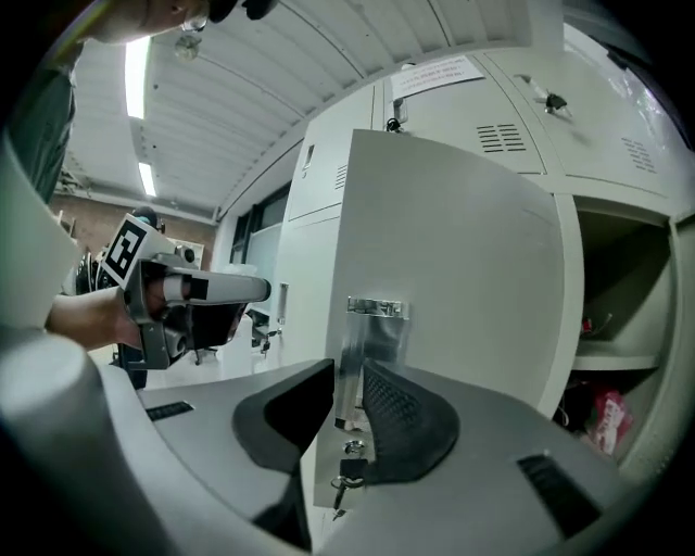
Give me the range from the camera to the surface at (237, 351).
Around 126.3 cm.
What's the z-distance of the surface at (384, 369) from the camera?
It's 8.8 cm away.
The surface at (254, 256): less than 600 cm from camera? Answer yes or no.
yes
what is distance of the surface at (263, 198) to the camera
245.3 cm.
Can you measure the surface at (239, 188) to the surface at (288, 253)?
Roughly 303.2 cm.
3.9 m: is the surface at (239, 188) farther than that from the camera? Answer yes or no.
no
